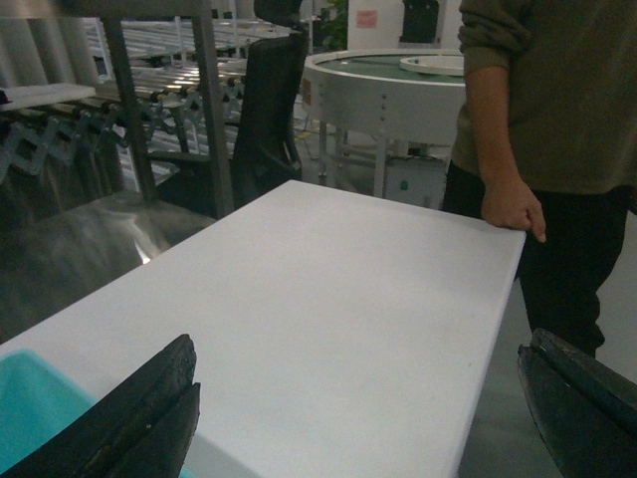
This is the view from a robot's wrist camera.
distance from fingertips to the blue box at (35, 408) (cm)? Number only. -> 34.3
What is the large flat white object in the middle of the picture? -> It is a white tabletop.
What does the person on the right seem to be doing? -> Standing and leaning a hand on the table
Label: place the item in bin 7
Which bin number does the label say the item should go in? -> Bin 7
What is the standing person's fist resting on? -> The fist is resting on the far right corner of the white table.
